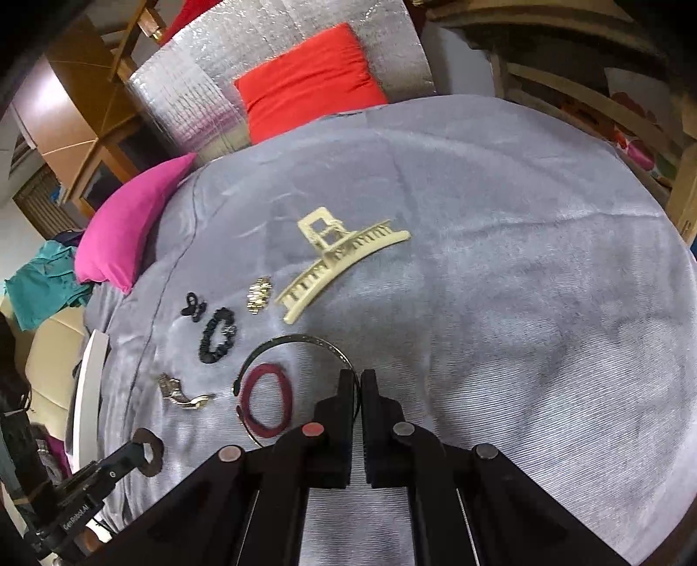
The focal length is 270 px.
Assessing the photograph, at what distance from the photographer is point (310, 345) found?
0.199 m

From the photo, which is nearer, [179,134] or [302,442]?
[302,442]

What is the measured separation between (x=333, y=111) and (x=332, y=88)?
77 millimetres

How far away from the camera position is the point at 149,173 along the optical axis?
48.3 cm

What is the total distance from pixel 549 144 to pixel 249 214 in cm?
45.6

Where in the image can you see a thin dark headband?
[298,338]

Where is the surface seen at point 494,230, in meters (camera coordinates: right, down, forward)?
(0.119, -0.064, 0.198)

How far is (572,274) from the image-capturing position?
150mm

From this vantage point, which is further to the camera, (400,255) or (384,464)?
(400,255)

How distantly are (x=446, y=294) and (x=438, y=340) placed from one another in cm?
3.7

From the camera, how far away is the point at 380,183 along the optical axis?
0.287 metres

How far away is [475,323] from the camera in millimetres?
165

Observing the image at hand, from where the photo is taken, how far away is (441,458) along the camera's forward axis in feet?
0.217

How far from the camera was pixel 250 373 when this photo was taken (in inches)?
8.16

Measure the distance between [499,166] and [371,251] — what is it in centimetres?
18.0

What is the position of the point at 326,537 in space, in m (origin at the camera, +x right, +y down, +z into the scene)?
(-0.016, 0.139, 0.117)

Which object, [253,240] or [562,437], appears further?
[253,240]

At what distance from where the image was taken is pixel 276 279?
0.825ft
